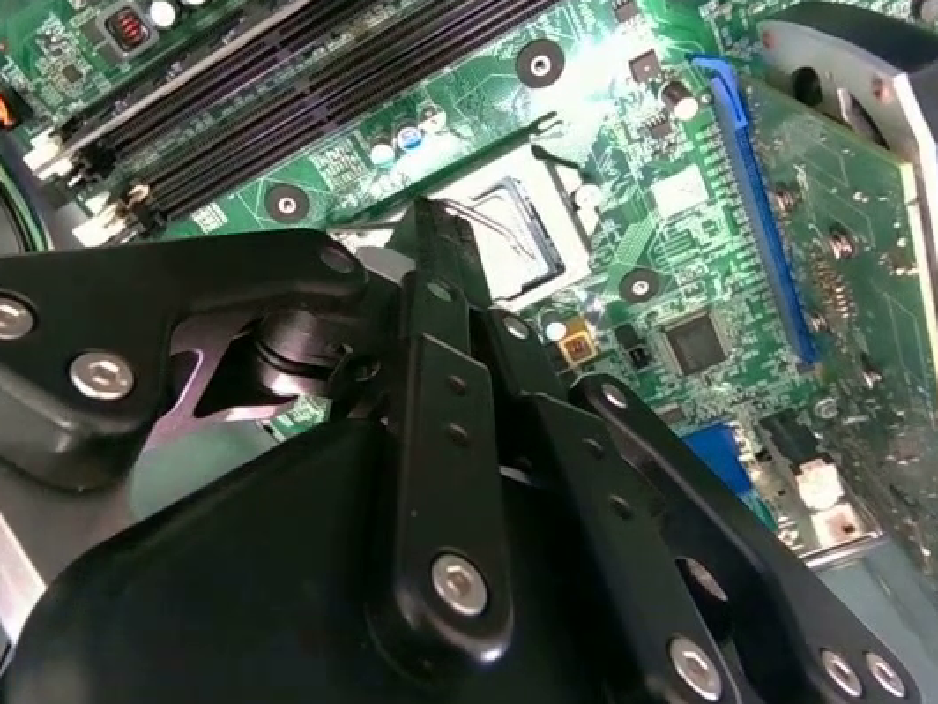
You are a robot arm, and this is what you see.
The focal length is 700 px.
1. Tell me the width of the chip at (693, 339) in the real world.
1.5 centimetres.
2. Quick one: depth of the chip at (693, 339)?
21.8 centimetres.
